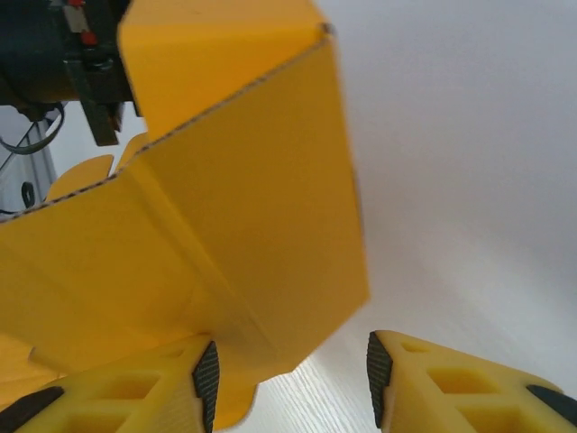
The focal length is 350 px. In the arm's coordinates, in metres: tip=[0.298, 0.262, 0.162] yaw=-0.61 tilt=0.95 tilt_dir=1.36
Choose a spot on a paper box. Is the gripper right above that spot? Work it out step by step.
Paper box: at (243, 234)
Going straight down, the gripper lands at: (408, 353)
Gap right in the image ≈ 0.003 m
Gap up in the image ≈ 0.024 m
Image right, in the arm's axes = (cos(yaw), sin(yaw)) = (cos(-0.61), sin(-0.61)) = (0.820, -0.573)
Image up, in the arm's axes = (-sin(yaw), cos(yaw)) = (0.573, 0.820)
Move = gap right * image right + gap up * image up = 0.003 * (0.820, -0.573) + 0.024 * (0.573, 0.820) = (0.016, 0.018) m
New position = tip + move = (0.298, 0.262) + (0.016, 0.018) = (0.314, 0.280) m
Length of the move = sqrt(0.016^2 + 0.018^2) = 0.024 m
Lined up (within 0.02 m)? 0.024 >= 0.02, so no
